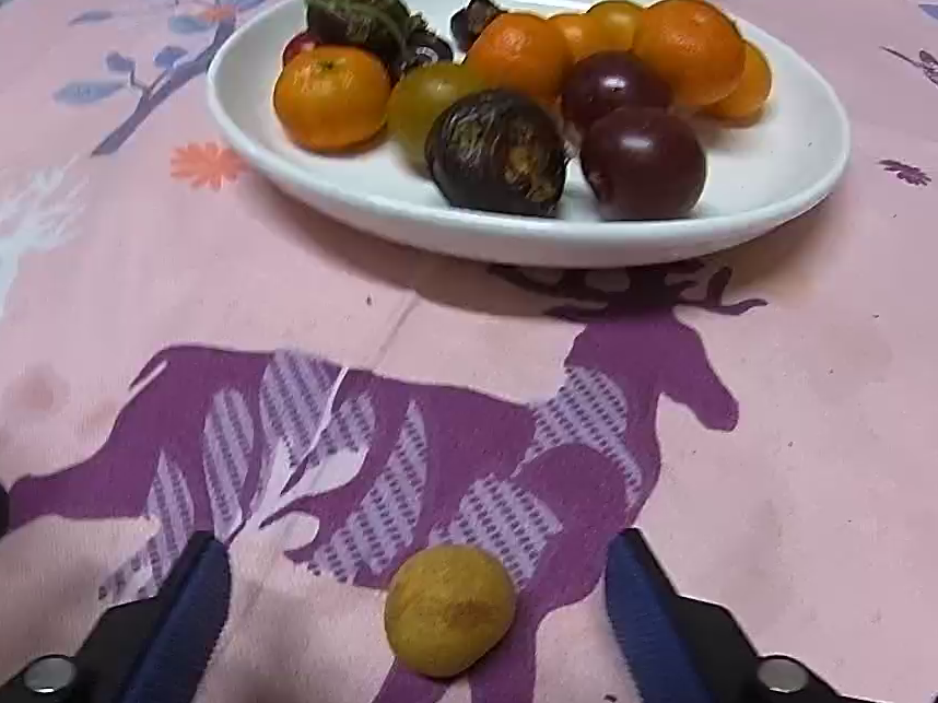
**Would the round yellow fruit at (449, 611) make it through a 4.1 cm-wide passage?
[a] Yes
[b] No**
a

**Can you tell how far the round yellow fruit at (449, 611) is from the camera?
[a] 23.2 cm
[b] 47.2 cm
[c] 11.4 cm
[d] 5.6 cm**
c

